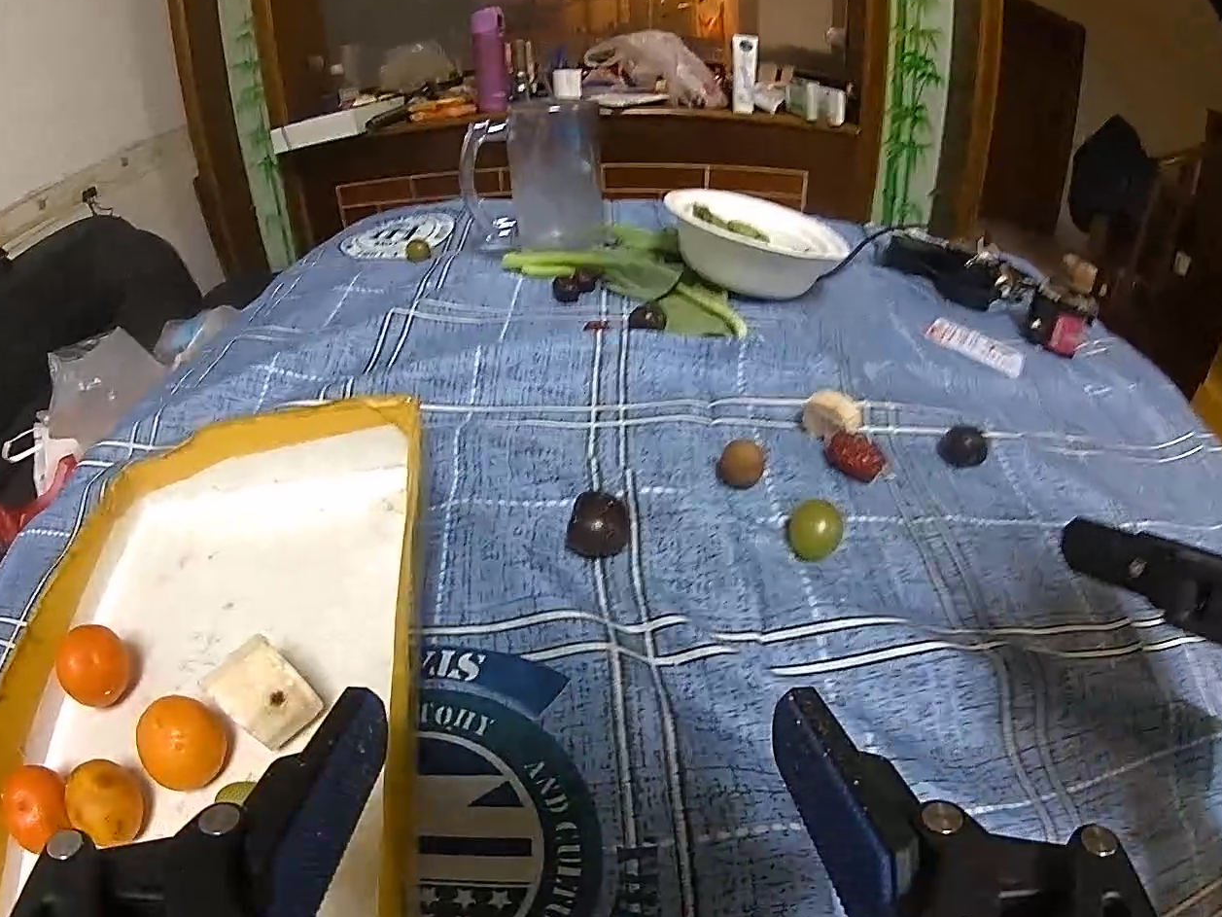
To move the dark plum at <599, 522> onto the spot where the green fruit at <813, 530> is, which way and how far in camera left/right, up/down and forward/back? (in m) No need to be exact.
right: 0.09 m; down: 0.00 m; back: 0.00 m
To bring the pale cube at <261, 705> to the red date, should the robot move it toward the left or the right side of the image?
right
Does the dark plum come in wider than 0.01 m? Yes or no?
yes
If the pale cube at <261, 705> were pushed to the red date, would it move closer to the viewer or farther from the viewer?
farther
To get the pale cube at <261, 705> over to the brown fruit at <740, 464>, would it have to go right or left in the image?
right
Down or up in the picture: which way must the pale cube at <261, 705> go to end up at the red date?
up
Relative to the brown fruit at <740, 464>, is the pale cube at <261, 705> farther from or closer to the camera?
closer
